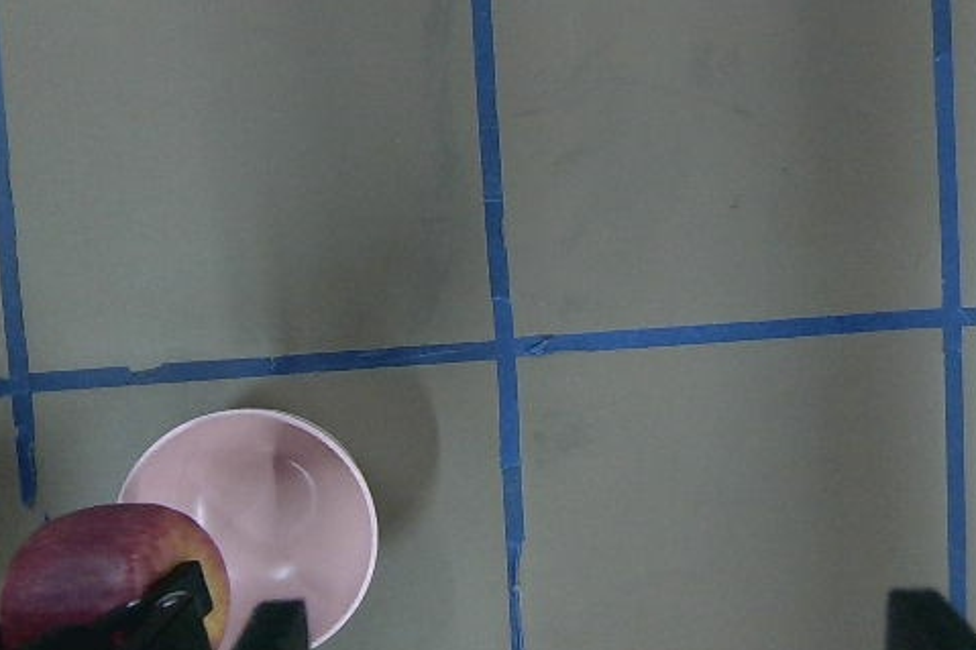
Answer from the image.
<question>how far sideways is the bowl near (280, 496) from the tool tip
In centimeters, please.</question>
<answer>13.8 to the left</answer>
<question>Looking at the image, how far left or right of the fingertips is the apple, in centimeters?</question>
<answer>16.6 to the left</answer>
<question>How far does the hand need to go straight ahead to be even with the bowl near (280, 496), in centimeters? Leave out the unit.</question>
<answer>31.4</answer>
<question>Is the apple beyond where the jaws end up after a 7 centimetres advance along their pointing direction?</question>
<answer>yes</answer>
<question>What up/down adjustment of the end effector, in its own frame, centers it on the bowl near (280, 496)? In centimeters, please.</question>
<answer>8.8 down</answer>
